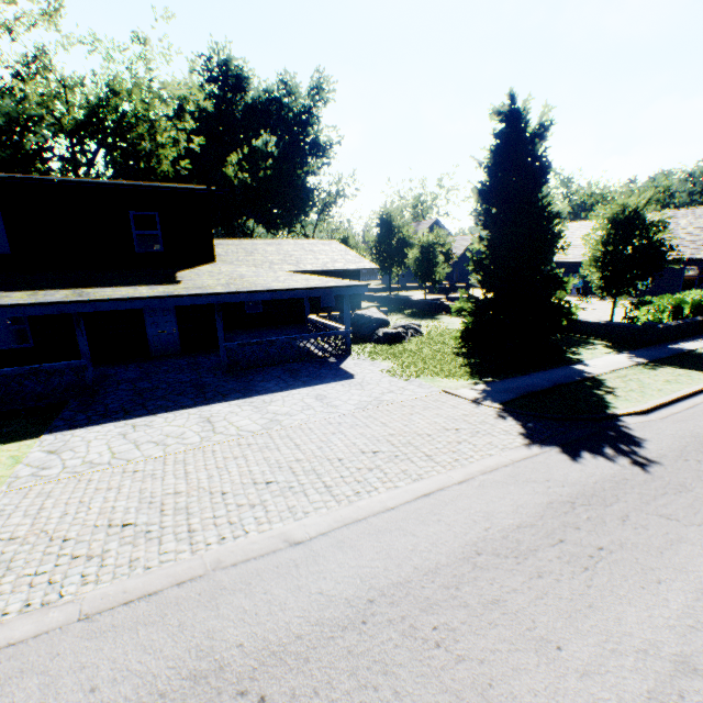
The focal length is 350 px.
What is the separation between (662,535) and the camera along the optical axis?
15.6ft

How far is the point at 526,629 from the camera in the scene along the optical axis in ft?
11.8

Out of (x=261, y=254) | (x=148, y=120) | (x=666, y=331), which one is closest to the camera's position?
(x=666, y=331)

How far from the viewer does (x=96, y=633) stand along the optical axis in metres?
3.69

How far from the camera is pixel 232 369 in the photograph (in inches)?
510

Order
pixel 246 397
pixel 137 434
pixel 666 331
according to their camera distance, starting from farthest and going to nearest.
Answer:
pixel 666 331, pixel 246 397, pixel 137 434

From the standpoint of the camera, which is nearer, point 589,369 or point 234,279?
point 589,369

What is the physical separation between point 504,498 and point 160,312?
15210 mm

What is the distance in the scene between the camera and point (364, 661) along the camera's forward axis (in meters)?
3.36

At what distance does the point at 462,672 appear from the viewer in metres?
3.25

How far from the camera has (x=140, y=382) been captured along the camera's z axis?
12.0 meters

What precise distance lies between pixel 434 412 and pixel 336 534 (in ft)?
15.2

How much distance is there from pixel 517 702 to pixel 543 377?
9559mm

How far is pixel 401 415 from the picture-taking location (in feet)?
28.6

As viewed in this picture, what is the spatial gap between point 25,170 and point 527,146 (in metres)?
35.9

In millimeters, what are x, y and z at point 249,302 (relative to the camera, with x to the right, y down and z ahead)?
(-10542, -5071, 36469)

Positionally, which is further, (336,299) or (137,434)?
(336,299)

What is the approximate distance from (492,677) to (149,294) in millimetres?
11641

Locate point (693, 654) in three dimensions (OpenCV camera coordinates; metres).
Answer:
(3.25, 2.88, 3.34)

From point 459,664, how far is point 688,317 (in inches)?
865

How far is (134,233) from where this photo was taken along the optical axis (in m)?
14.5

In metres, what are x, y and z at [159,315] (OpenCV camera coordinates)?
(-8.44, -1.57, 15.48)

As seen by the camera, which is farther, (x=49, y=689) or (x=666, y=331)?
(x=666, y=331)
